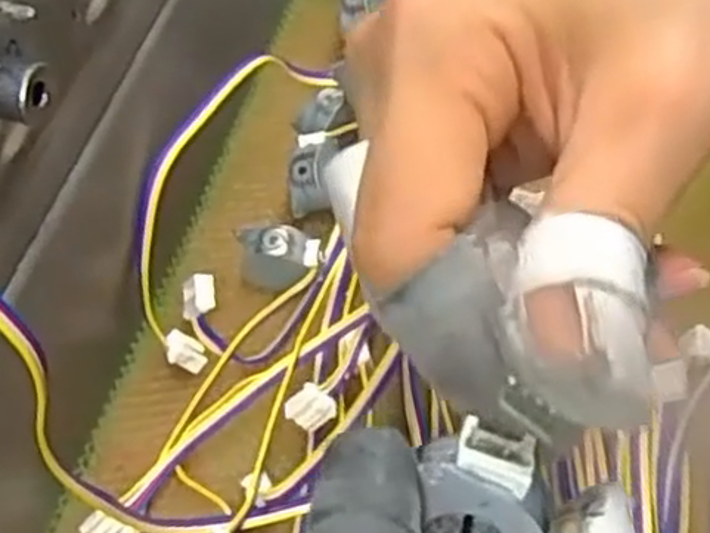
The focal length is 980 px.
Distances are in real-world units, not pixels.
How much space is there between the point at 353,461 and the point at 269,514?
15.8cm

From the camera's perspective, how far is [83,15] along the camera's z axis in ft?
0.765

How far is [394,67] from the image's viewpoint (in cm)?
15.7

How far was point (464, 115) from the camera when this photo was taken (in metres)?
0.155

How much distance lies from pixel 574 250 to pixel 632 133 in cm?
2.2

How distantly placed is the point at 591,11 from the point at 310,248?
0.182 m

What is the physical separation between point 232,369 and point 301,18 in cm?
17.4

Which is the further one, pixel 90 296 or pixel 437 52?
pixel 90 296

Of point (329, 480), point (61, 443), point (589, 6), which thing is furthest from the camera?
point (61, 443)

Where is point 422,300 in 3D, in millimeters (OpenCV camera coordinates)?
(10, 5, 149)

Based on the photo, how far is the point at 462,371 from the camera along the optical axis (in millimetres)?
152

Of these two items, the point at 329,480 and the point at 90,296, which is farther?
the point at 90,296

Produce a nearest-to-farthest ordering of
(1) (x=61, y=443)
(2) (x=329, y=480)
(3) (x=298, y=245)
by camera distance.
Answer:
(2) (x=329, y=480), (1) (x=61, y=443), (3) (x=298, y=245)

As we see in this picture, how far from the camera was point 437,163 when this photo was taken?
152 mm

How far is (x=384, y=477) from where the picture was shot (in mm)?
140

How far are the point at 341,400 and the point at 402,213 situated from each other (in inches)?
6.52

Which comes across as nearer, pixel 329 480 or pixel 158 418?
pixel 329 480

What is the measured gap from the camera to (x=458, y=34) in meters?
0.157

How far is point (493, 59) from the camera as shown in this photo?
0.158 metres

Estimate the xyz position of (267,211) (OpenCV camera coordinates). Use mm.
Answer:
(-33, -20, 366)

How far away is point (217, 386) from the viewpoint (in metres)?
0.322

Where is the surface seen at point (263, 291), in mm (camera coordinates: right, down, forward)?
(-33, 9, 350)

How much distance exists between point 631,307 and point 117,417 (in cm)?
21.0
